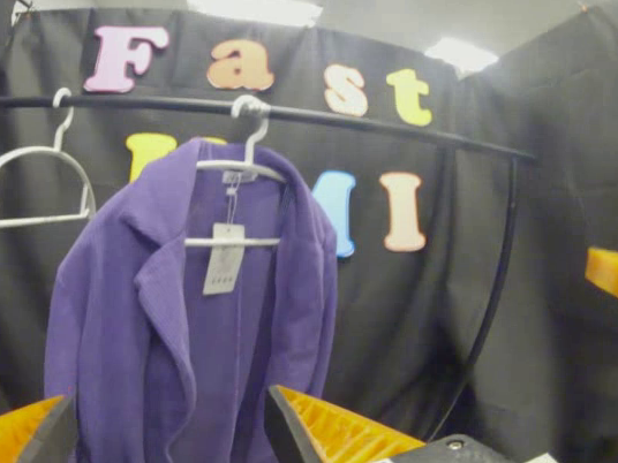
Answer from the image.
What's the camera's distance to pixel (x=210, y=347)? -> It's roughly 40 centimetres from the lens.
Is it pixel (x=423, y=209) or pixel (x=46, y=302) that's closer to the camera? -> It looks like pixel (x=46, y=302) is nearer.
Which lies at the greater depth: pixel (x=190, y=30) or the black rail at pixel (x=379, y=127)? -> Farther: pixel (x=190, y=30)
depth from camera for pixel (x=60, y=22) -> Roughly 96 centimetres from the viewpoint.
